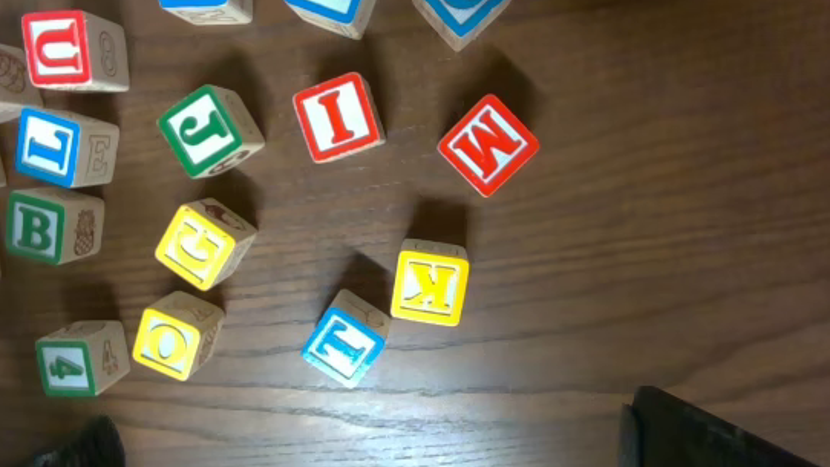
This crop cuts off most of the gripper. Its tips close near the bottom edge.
Query: sideways move needed to align with the yellow cube near <434, 265>? No need to be exact.
Result: 31 millimeters to the right
Query: Tell me the along-axis distance from the gripper's tips to the yellow cube near <434, 265>. No need to be exact.
Result: 120 millimeters
